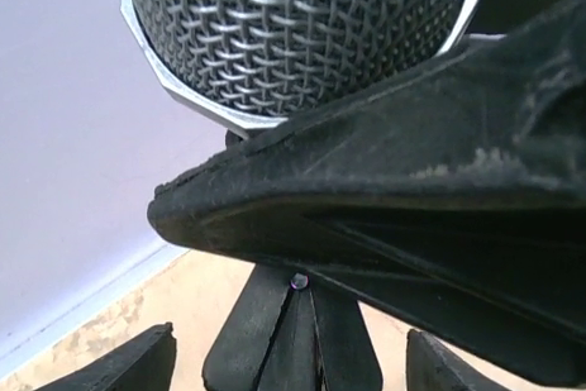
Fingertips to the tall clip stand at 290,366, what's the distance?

30 millimetres in a straight line.

